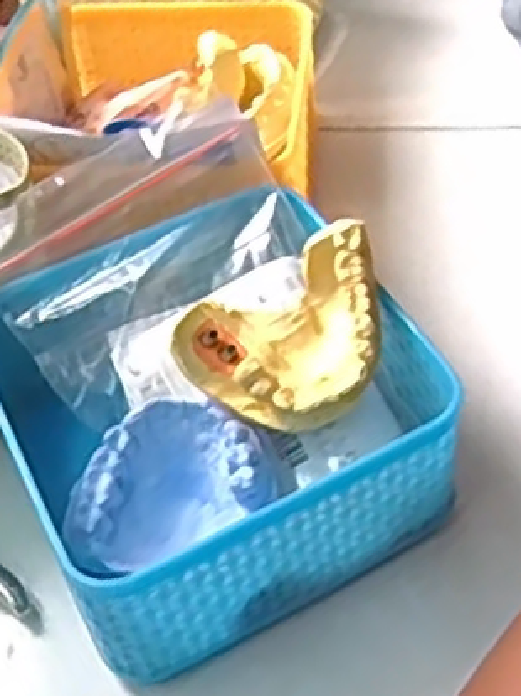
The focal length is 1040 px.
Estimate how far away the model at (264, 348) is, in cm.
34.1
